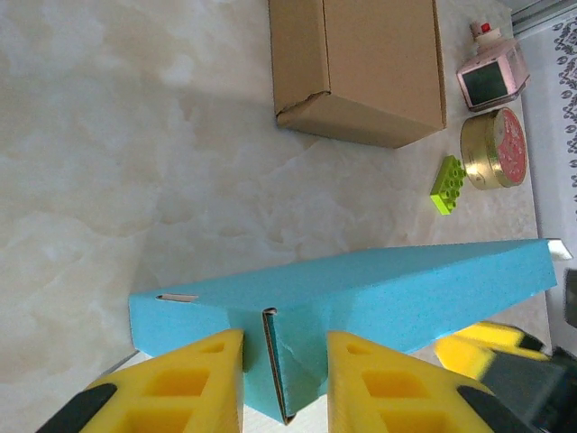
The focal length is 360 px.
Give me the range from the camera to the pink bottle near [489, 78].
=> Roughly 0.417 metres.
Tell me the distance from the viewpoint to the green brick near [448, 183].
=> It's about 0.382 metres away.
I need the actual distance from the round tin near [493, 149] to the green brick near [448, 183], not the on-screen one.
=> approx 0.080 metres
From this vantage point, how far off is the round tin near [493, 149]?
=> It's 0.405 metres away.
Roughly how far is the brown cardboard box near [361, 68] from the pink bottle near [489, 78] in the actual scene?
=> ~0.271 metres
